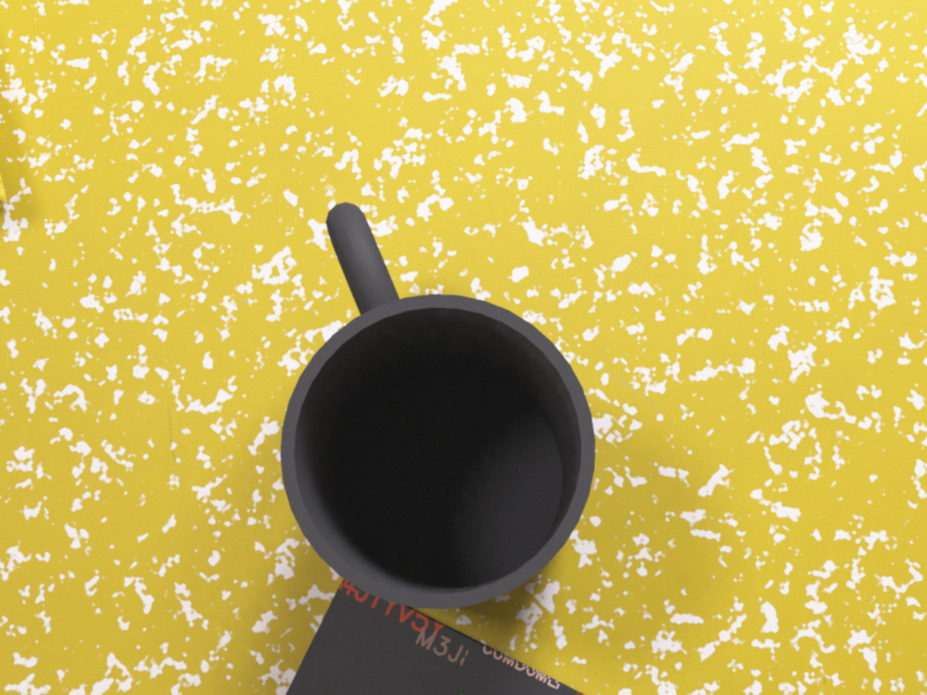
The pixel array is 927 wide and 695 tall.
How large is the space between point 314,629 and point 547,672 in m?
0.07

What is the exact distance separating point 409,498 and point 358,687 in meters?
0.05

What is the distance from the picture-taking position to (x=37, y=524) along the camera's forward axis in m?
0.36

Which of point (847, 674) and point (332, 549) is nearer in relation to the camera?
point (332, 549)

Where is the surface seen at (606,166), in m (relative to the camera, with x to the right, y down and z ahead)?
(0.043, -0.054, 0.374)

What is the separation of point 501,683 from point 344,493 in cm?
6.7

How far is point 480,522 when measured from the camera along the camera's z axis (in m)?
0.35

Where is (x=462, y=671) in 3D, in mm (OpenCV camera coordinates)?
(0, 88, 339)

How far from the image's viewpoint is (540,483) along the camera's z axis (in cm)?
35.4

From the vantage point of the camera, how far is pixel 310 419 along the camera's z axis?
284mm

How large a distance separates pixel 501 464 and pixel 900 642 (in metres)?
0.12

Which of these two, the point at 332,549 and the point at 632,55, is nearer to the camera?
the point at 332,549

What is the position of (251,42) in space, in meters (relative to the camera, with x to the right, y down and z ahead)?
(-0.065, -0.094, 0.384)

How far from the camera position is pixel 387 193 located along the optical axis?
14.74 inches

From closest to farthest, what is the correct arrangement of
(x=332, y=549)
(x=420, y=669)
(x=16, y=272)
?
(x=332, y=549) → (x=420, y=669) → (x=16, y=272)

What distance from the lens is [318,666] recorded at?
34.1 centimetres

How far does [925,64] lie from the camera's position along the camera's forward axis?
376mm

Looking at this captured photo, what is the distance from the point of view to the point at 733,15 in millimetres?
381

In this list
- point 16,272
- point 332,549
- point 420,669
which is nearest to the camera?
point 332,549

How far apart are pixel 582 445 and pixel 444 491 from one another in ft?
0.31

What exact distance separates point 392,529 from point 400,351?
63 mm

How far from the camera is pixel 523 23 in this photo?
38.3cm

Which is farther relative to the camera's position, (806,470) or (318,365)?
(806,470)
